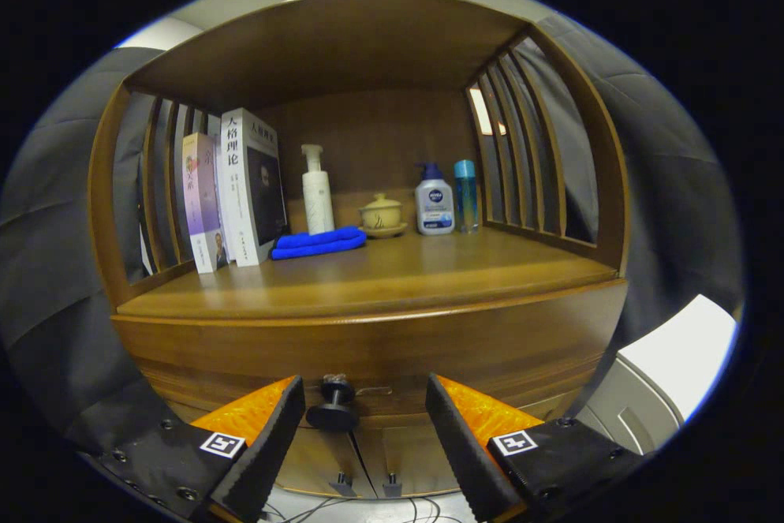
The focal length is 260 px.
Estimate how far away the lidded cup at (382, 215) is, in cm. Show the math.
True size ≈ 6.7 cm
Edges: (360, 218), (402, 214)
Apparent size = √((402 - 360)² + (218 - 214)²) = 42 px
Depth = focal length · true size / apparent size = 260 · 6.7 / 42 = 41.5 cm
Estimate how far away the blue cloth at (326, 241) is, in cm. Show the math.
True size ≈ 12.8 cm
Edges: (274, 249), (366, 236)
Apparent size = √((366 - 274)² + (249 - 236)²) = 93 px
Depth = focal length · true size / apparent size = 260 · 12.8 / 93 = 35.8 cm
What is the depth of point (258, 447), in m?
0.07
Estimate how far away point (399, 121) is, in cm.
42.2
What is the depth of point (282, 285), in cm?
22.7
